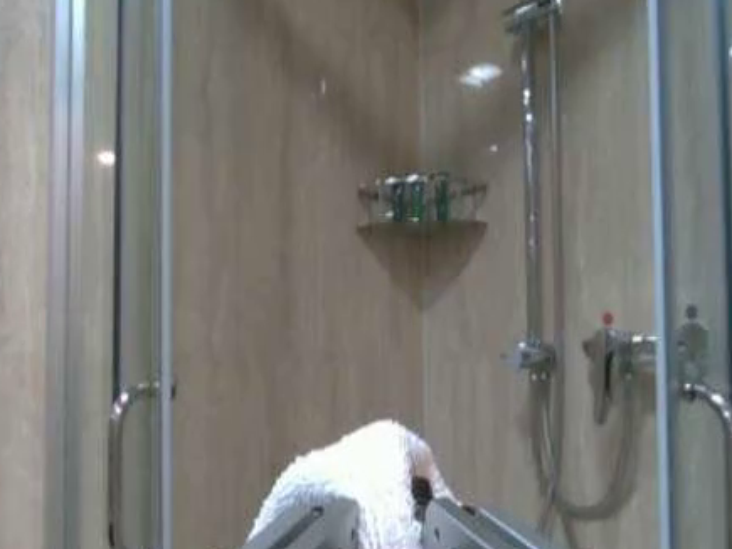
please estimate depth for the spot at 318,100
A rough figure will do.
About 1.32m
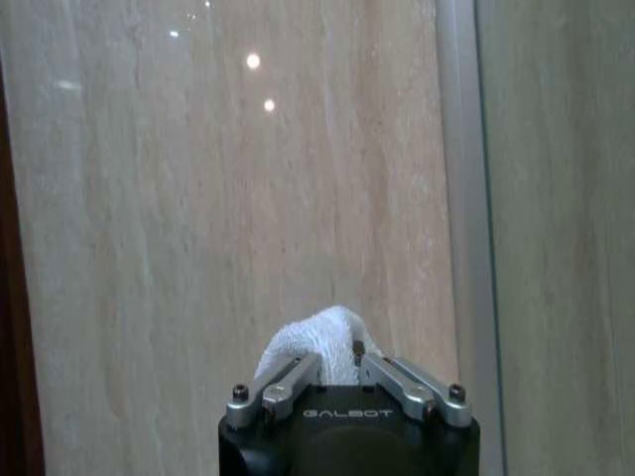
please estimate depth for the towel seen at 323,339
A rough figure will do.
About 0.17m
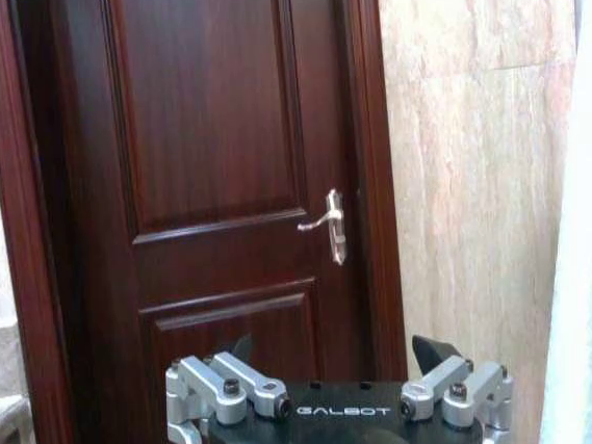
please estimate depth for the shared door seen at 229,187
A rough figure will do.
About 0.86m
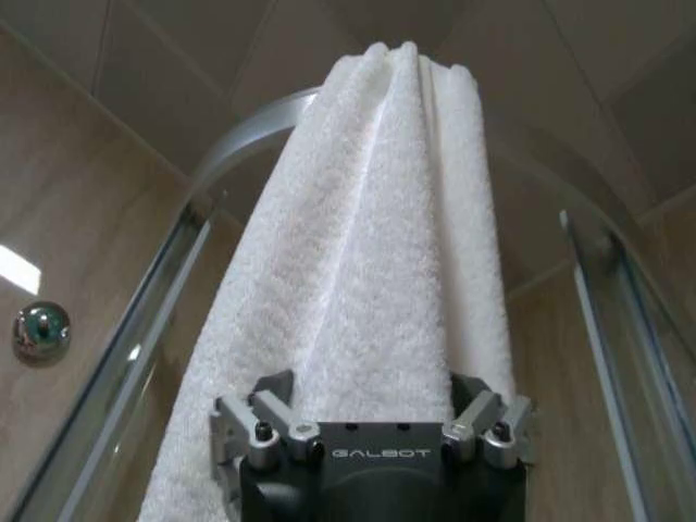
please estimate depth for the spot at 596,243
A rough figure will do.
About 0.47m
